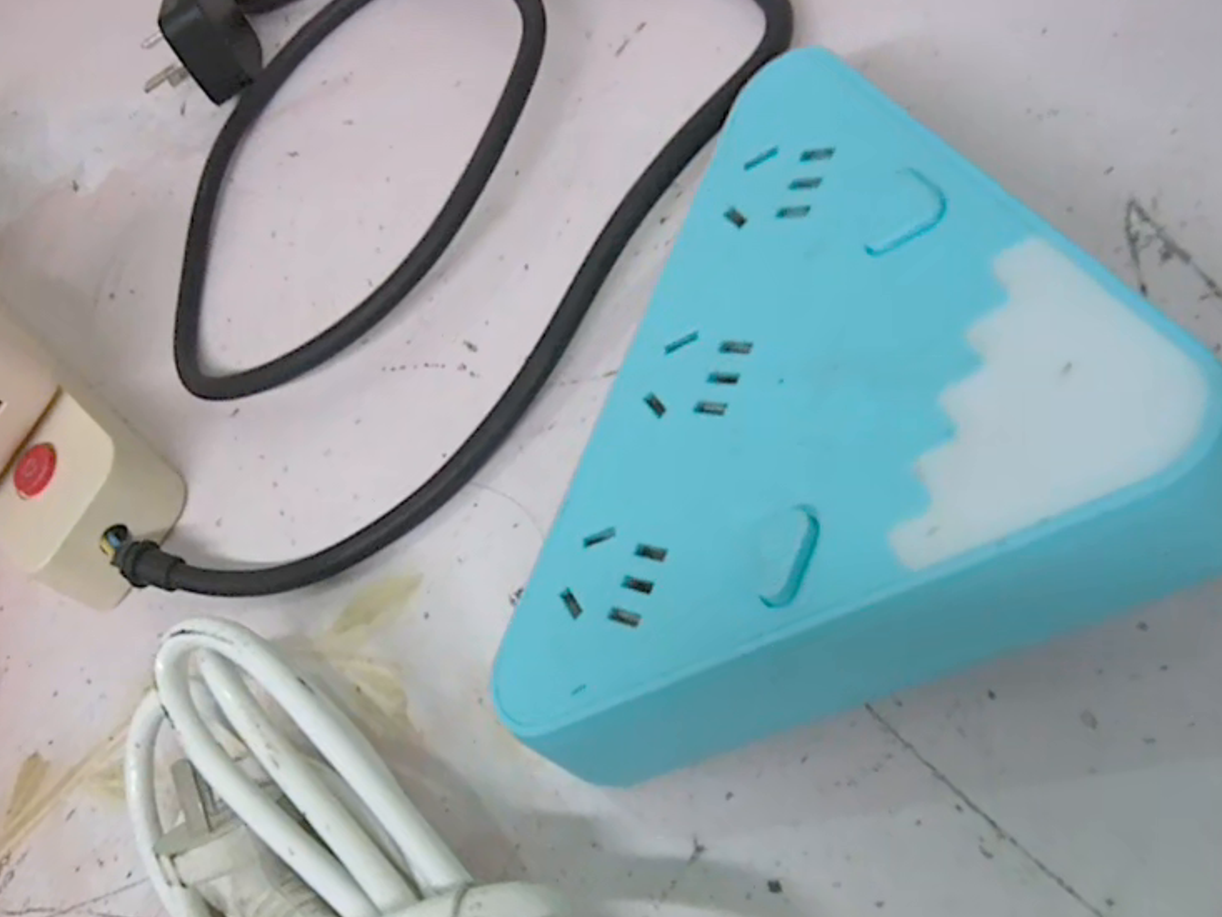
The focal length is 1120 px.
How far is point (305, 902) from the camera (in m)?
0.25
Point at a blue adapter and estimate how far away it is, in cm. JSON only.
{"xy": [922, 449], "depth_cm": 18.6}
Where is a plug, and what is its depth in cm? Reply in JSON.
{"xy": [210, 32], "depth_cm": 38.5}
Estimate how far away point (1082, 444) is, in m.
0.17
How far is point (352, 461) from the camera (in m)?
0.32
